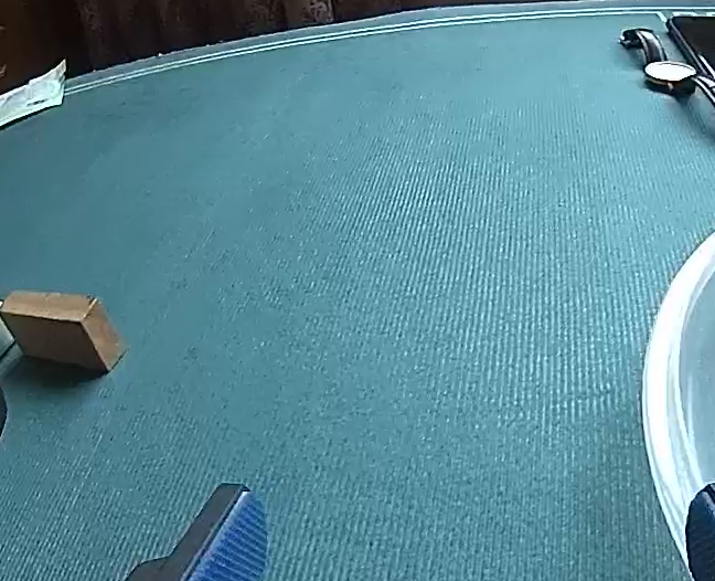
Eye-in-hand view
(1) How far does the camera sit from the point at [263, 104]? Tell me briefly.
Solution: About 44.0cm.
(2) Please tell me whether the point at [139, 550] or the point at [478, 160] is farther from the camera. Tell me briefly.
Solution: Probably the point at [478, 160].
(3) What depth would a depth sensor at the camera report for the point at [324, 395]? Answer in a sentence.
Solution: It's roughly 22.8cm from the lens.
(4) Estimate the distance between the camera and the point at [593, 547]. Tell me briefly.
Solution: 16.1cm or so.
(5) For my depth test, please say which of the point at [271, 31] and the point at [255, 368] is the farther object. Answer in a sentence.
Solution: The point at [271, 31] is farther.
